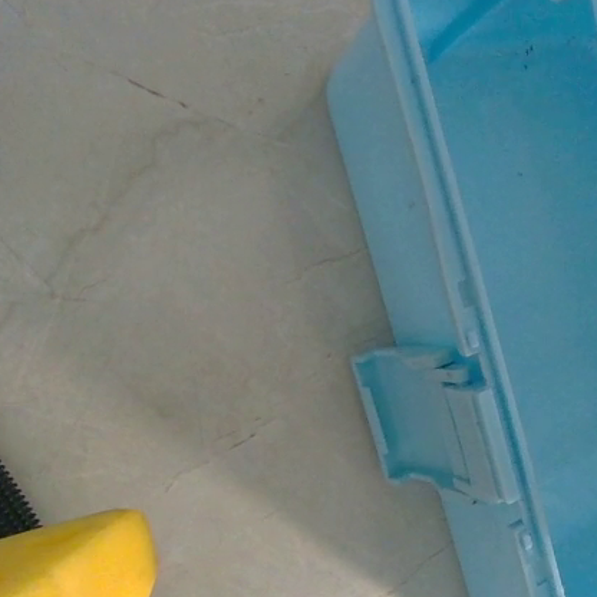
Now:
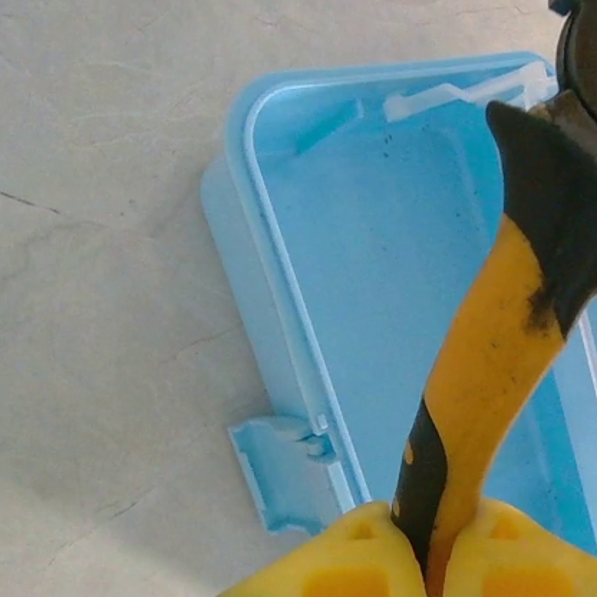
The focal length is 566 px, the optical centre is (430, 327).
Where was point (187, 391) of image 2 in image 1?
[311, 315]
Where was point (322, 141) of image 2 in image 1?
[461, 47]
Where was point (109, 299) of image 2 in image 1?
[235, 206]
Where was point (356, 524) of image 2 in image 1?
moved
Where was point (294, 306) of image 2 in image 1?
[455, 197]
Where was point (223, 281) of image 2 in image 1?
[352, 197]
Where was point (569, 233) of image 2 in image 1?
moved
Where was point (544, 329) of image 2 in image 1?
moved
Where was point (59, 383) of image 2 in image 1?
[181, 294]
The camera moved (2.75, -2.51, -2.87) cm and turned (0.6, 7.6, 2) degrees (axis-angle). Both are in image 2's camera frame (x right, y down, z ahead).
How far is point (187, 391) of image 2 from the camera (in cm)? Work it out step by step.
Match in image 1: (311, 315)
Lens distortion: small
Corrected for the turn = (311, 315) rotated by (-0.6, -7.6, -2) degrees = (230, 326)
Parallax in y = 326 − 391 = -65 px
Pixels from centre = 326 − 327 = -1 px
Depth = (focal length × move down − pixels from centre × move ahead) / parallax = (566 × (-2.51) − (-1) × (-2.87)) / (-65) = (-1420.66 − 2.87) / (-65) = -1423.53 / (-65) = 21.9 cm
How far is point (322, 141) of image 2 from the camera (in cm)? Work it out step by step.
Match in image 1: (461, 47)
Lens distortion: small
Corrected for the turn = (461, 47) rotated by (-0.6, -7.6, -2) degrees = (376, 54)
Parallax in y = 54 − 141 = -87 px
Pixels from centre = 54 − 327 = -273 px
Depth = (focal length × move down − pixels from centre × move ahead) / parallax = (566 × (-2.51) − (-273) × (-2.87)) / (-87) = (-1420.66 − 783.51) / (-87) = -2204.17 / (-87) = 25.3 cm
